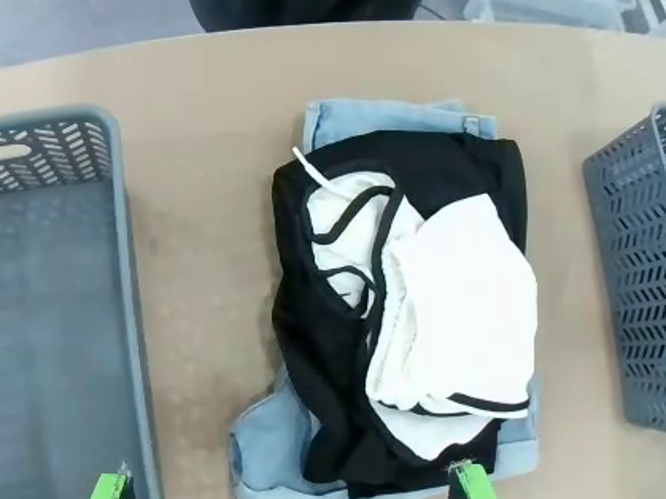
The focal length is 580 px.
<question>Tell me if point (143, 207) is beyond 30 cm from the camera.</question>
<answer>Yes.</answer>
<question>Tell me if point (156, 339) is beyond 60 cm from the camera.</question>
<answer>No.</answer>
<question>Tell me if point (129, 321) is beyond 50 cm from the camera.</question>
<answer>No.</answer>
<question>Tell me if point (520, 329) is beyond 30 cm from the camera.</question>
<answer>Yes.</answer>
